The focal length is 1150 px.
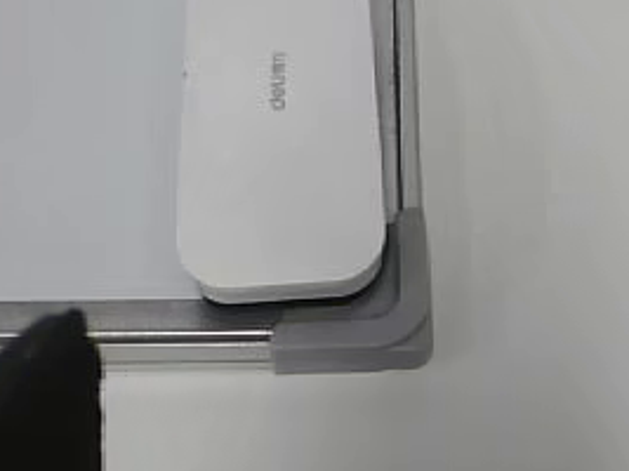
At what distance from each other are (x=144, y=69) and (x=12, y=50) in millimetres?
47

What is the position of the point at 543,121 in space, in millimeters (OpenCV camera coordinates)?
(79, -40, 395)

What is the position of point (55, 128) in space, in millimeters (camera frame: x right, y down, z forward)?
(-86, -36, 393)

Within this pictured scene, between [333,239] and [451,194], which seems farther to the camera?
[451,194]

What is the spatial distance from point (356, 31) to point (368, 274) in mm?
87

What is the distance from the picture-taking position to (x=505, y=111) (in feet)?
1.304

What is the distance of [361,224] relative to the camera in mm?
342

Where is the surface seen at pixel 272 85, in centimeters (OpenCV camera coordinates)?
(-1.4, -4.8, 36.7)

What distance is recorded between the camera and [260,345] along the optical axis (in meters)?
0.348

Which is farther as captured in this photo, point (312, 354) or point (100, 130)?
point (100, 130)

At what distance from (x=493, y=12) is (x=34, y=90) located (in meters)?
0.166

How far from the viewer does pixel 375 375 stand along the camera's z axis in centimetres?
35.1

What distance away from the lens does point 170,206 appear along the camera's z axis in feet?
1.236

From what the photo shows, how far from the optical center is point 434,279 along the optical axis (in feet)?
1.202

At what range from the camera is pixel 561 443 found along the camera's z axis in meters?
0.338

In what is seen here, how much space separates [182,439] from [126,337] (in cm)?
3.4

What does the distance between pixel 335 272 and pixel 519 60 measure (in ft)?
0.409

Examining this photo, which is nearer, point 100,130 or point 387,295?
point 387,295

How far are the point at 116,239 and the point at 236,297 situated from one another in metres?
0.055

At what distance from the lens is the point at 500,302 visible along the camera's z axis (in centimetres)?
36.1

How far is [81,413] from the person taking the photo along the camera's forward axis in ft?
0.376
